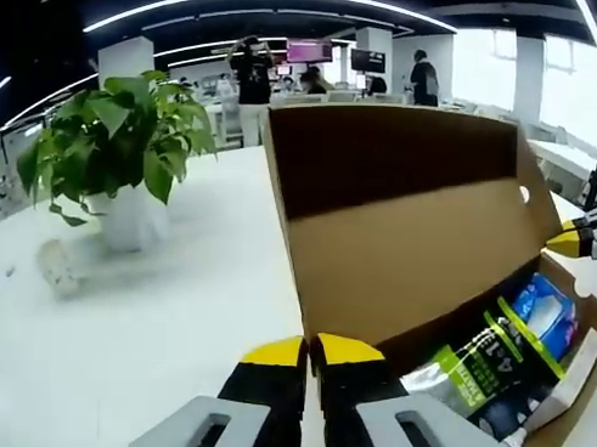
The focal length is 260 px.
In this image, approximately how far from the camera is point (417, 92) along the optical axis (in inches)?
121.16

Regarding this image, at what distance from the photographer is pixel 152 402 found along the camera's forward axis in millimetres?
179

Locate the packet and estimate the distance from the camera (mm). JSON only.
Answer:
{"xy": [480, 358], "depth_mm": 153}

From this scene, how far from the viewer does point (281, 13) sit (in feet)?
13.52

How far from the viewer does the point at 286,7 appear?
3.89m

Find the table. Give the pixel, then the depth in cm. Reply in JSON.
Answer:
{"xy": [158, 334], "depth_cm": 25.5}

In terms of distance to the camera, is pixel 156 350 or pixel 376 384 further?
pixel 156 350

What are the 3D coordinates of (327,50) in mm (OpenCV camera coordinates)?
(361, -2334, 2882)

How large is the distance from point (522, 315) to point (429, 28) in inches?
271.82

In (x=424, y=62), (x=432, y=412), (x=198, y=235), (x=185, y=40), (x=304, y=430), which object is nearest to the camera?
(x=432, y=412)

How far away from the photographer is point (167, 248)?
40.6 cm

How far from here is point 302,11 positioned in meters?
4.09

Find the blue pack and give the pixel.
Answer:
[541,317]

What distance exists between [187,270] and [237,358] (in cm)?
17.4

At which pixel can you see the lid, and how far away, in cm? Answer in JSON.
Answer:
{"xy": [401, 237], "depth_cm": 20.1}

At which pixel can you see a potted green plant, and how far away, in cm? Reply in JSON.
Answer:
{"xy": [116, 158], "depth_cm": 27.5}

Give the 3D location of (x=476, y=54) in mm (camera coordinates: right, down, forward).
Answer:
(3701, -3626, 3566)

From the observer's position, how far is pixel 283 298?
307 mm

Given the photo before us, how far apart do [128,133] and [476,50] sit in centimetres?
625.2

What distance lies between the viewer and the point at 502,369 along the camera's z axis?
0.14m

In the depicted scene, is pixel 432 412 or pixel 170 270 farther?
pixel 170 270

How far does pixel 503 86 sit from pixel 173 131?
18.786 feet
